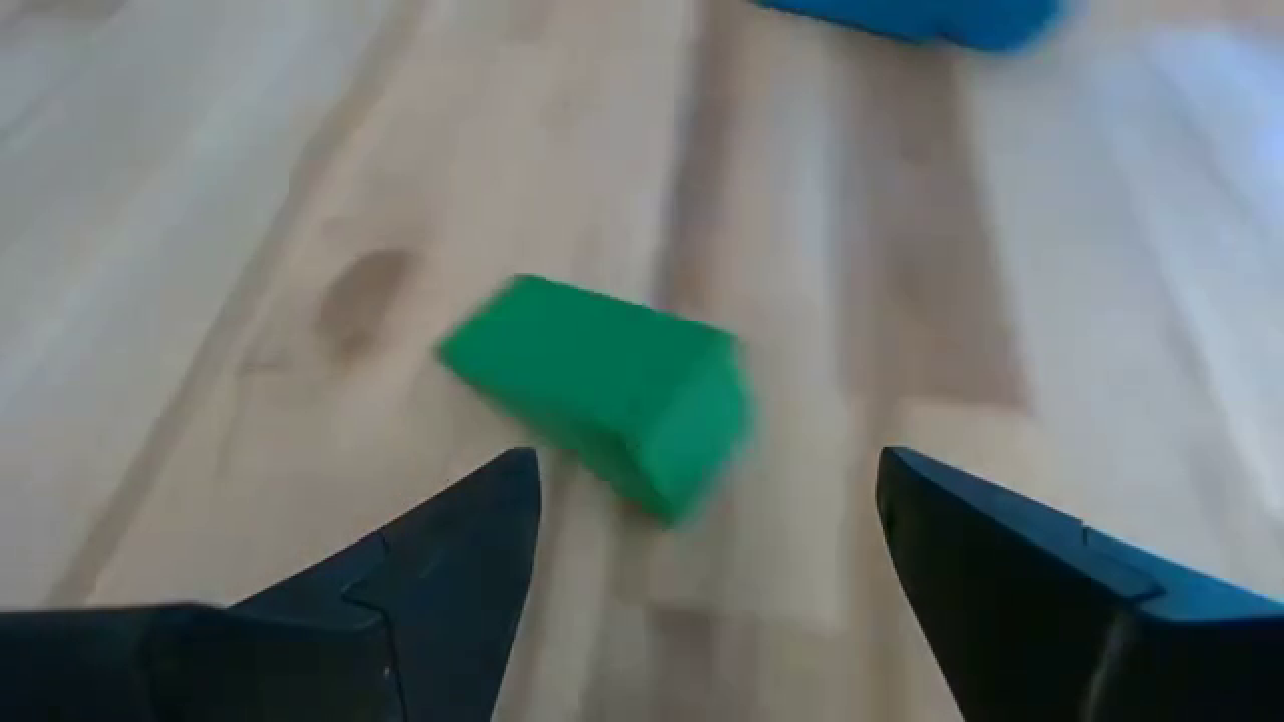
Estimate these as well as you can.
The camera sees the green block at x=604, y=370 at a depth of twelve centimetres.
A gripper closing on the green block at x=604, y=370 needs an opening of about three centimetres.
